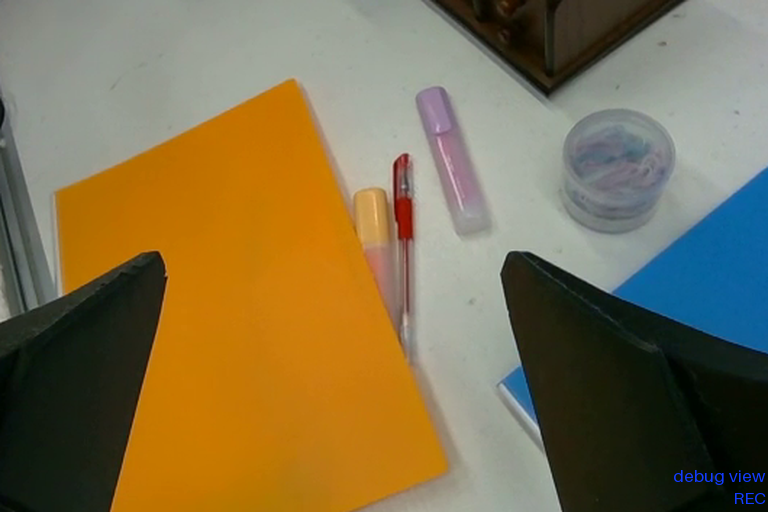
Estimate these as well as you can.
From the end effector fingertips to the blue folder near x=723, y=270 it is 27.9 cm.
